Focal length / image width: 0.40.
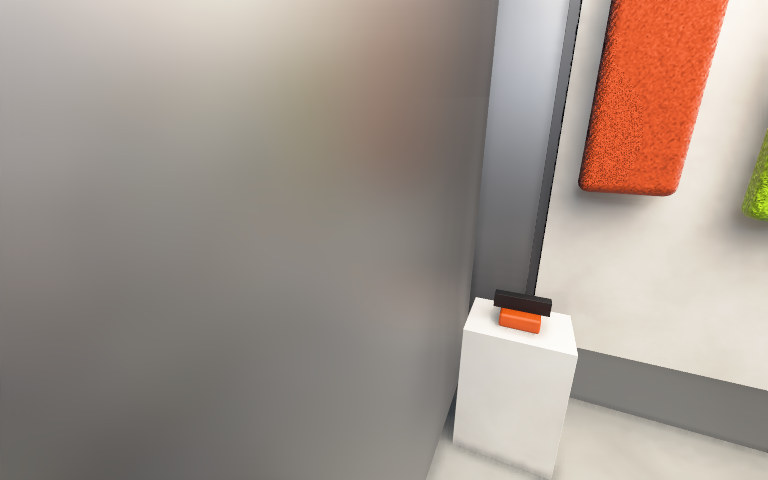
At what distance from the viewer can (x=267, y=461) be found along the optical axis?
1.027 feet

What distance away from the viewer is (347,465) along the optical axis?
1.603ft

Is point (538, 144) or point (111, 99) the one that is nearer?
point (111, 99)

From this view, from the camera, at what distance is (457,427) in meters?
1.218

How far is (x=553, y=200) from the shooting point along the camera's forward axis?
123.8 cm

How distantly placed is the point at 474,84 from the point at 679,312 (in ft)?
3.556

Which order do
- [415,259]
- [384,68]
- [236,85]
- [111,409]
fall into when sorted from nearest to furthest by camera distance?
[111,409], [236,85], [384,68], [415,259]

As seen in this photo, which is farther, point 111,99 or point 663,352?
point 663,352

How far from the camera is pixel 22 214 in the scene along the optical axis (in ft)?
0.456

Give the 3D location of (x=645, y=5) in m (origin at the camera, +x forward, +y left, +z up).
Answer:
(0.889, -0.712, 0.638)

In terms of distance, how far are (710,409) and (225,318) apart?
1.822 metres

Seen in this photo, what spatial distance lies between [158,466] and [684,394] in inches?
69.92

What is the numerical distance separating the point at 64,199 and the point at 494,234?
4.680 feet

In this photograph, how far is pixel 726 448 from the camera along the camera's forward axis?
1242 millimetres

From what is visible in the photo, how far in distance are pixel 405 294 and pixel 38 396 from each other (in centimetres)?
52.8

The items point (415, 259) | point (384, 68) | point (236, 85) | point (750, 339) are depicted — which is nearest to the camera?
point (236, 85)

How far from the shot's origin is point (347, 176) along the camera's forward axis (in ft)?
1.245

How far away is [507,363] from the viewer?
42.08 inches

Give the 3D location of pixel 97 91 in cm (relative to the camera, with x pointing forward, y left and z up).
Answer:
(15.7, 13.8, 7.1)

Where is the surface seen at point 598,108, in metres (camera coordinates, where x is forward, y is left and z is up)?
(0.994, -0.653, 0.400)

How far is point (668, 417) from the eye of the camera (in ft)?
4.380

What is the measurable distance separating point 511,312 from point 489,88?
0.850 meters
